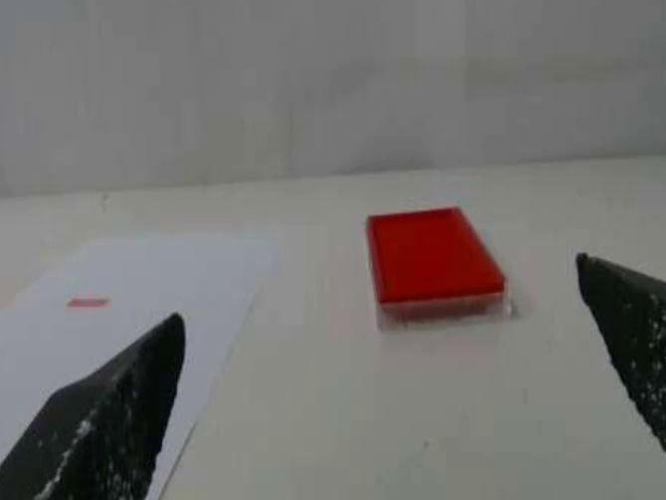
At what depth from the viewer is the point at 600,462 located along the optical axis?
234 millimetres

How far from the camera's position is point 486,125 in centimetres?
60.8

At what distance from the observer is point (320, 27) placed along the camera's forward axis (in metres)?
0.587

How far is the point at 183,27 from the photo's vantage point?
0.601m

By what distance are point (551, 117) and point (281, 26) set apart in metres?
0.351

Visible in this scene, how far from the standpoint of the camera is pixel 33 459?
76 millimetres

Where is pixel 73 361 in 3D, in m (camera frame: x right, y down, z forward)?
(-0.185, 0.059, 0.353)

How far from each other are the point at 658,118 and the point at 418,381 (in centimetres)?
49.5

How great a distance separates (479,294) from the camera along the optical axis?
1.133ft

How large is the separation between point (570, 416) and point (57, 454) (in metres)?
0.256

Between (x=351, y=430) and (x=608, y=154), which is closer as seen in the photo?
(x=351, y=430)

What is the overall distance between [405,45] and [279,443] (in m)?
0.432

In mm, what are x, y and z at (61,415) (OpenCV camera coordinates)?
(-46, 21, 83)

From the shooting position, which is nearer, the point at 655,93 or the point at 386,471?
the point at 386,471

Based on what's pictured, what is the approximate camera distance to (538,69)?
22.89 inches

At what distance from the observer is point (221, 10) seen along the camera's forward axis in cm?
59.1

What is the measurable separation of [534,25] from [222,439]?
1.661 feet

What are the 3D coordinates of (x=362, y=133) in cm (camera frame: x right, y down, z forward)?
(3.9, -11.3, 62.3)

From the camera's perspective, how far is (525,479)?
0.231 m

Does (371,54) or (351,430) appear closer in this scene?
(351,430)

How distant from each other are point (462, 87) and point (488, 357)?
1.170 ft

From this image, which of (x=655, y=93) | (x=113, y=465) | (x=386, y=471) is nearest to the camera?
(x=113, y=465)

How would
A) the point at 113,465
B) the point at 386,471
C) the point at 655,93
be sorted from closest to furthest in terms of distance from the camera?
the point at 113,465 → the point at 386,471 → the point at 655,93
